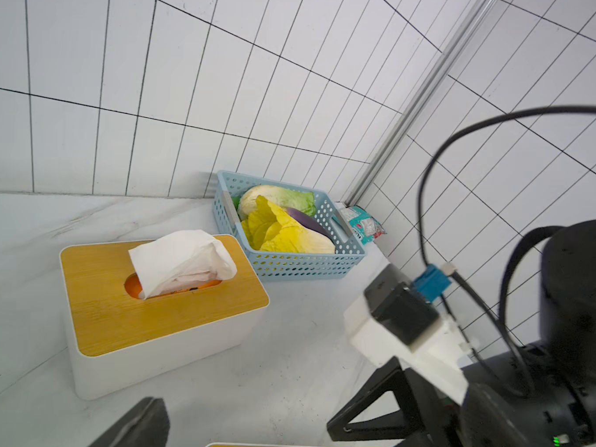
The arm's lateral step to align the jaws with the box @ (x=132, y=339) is 15.9 cm left.
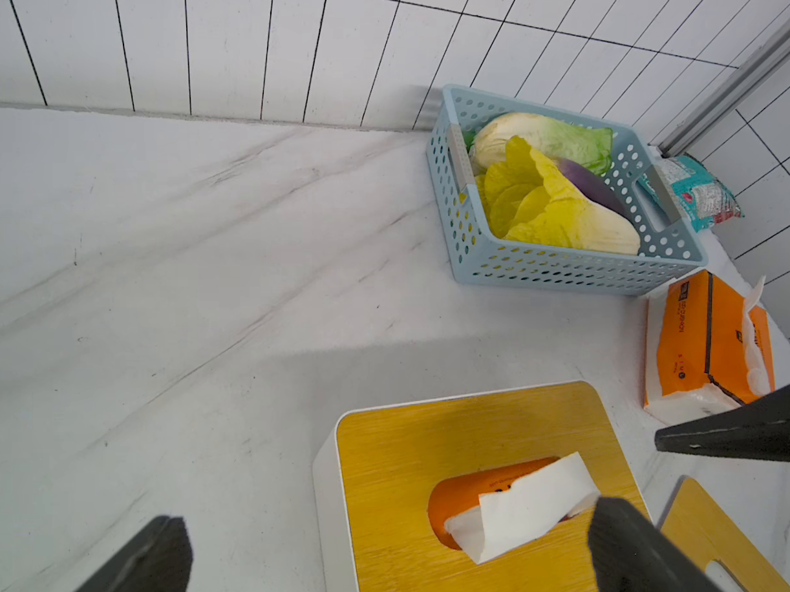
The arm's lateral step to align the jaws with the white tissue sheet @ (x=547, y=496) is 9.2 cm right.
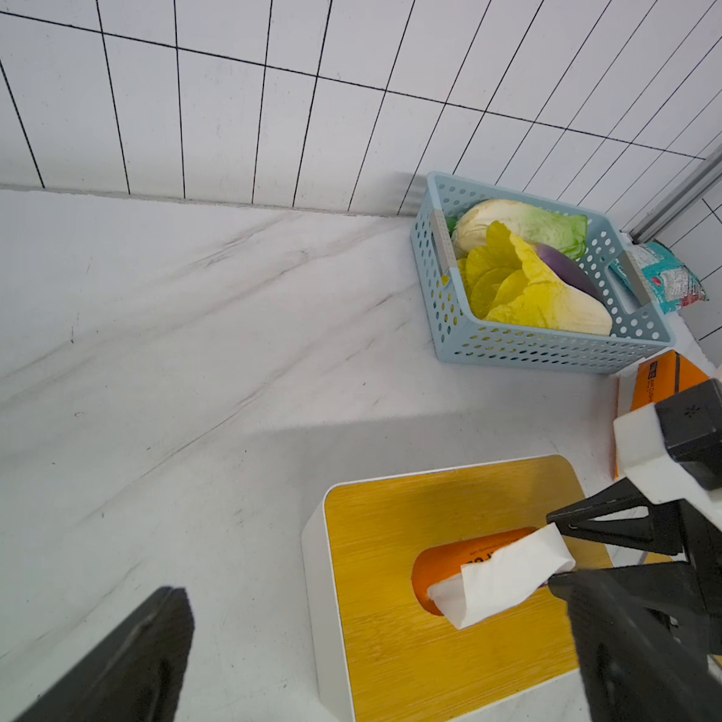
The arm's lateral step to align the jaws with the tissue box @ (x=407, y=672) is 2.8 cm right.
